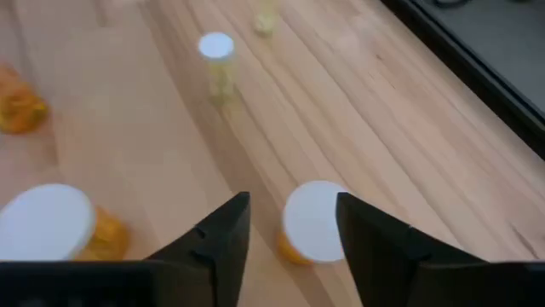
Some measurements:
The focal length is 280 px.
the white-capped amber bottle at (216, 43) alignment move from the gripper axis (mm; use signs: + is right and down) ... [-53, -62]
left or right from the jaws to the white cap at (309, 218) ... right
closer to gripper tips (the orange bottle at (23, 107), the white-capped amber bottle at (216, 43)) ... white-capped amber bottle
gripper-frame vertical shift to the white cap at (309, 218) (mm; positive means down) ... 31
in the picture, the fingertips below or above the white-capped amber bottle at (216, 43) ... below
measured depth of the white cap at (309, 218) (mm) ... 154
